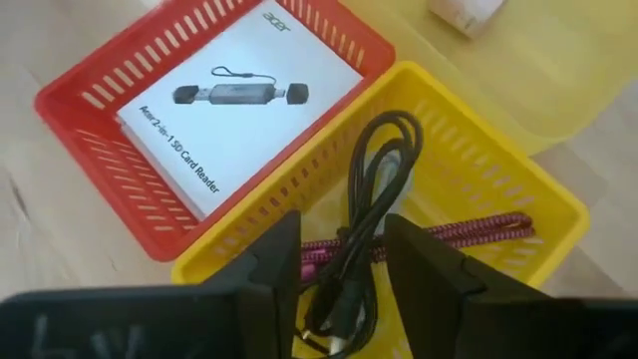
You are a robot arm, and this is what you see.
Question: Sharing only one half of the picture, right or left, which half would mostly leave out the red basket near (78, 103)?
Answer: Right.

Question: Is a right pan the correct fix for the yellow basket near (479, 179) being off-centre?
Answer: Yes.

